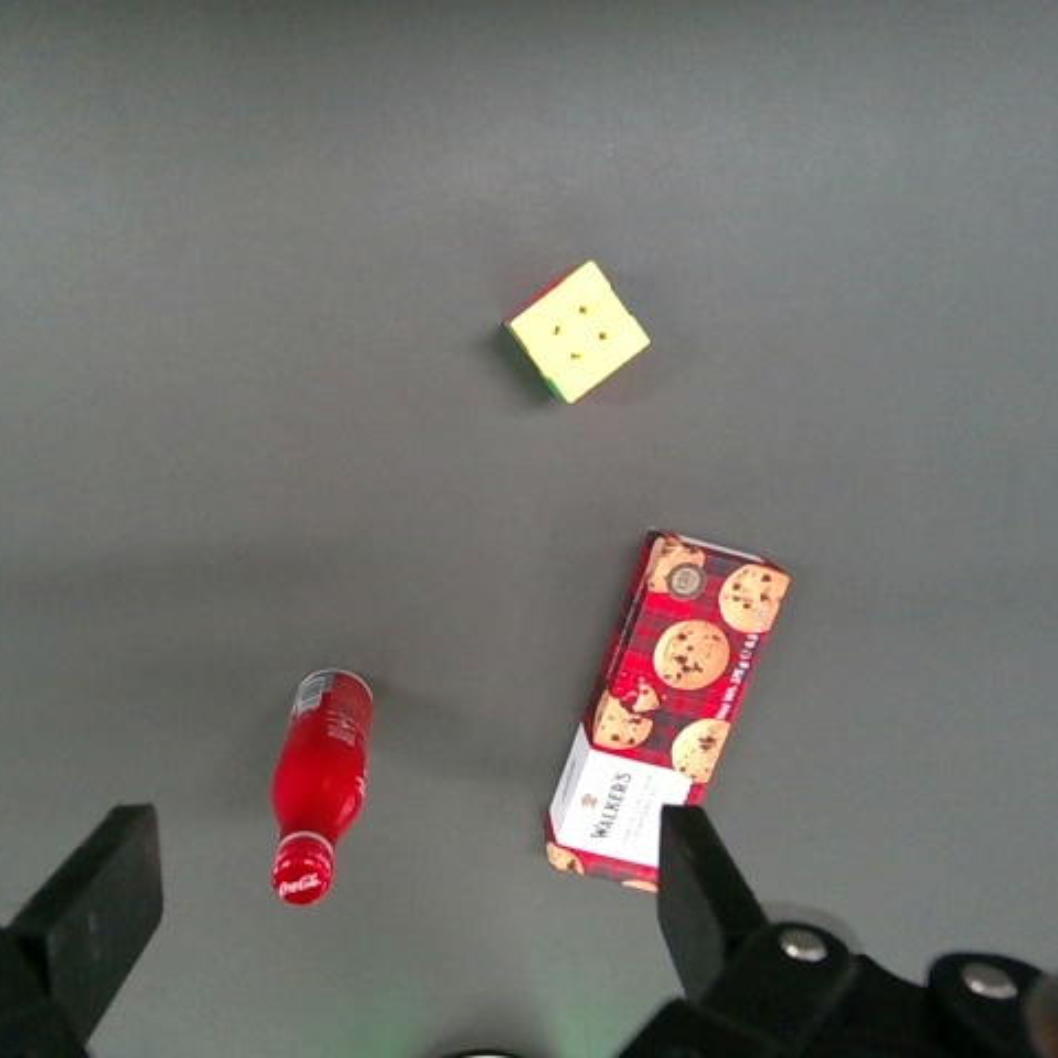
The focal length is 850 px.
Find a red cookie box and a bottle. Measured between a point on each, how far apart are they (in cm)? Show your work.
Red cookie box: pixel (704, 600), depth ≈ 53.0 cm
Bottle: pixel (318, 781), depth ≈ 45.9 cm
Gap across the image ≈ 24.7 cm
Depth gap = 53.0 − 45.9 = 7.1 cm
Straight-line distance = √(gap across the image² + depth gap²) = √(24.7² + 7.1²) = 25.7 cm
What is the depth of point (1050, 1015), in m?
0.08
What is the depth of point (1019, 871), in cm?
63.8
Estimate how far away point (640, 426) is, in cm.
53.8
